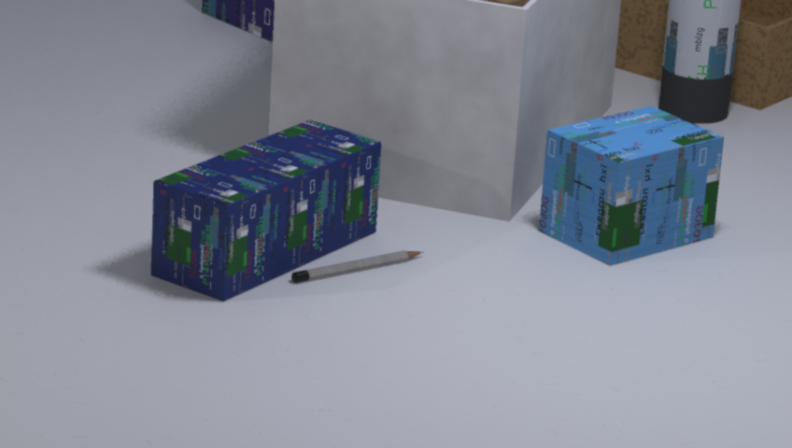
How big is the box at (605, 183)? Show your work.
Real size ≈ 13.3 cm
Edges: (544, 178), (718, 193)
Apparent size = √((718 - 544)² + (193 - 178)²) = 175 px
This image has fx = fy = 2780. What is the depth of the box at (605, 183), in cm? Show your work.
Depth = focal length · real size / apparent size = 2780 · 13.3 / 175 = 211.3 cm
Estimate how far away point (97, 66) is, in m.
2.408
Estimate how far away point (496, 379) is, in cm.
186.0
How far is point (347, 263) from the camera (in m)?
2.012
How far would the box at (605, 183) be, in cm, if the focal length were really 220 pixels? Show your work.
Depth = focal length · real size / apparent size = 220 · 13.3 / 175 = 16.7 cm
